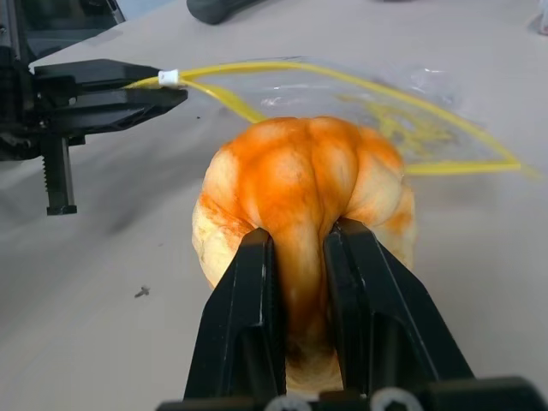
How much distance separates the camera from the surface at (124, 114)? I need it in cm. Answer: roughly 16.7 centimetres
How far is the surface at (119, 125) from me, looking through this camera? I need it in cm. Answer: roughly 17.2 centimetres
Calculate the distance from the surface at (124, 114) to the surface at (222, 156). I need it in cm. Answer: roughly 9.2 centimetres
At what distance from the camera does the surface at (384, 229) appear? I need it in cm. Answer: roughly 9.9 centimetres
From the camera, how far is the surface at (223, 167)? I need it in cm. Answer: roughly 10.0 centimetres
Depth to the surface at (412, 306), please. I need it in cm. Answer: roughly 6.1 centimetres
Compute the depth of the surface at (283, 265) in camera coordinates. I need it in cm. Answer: roughly 7.7 centimetres
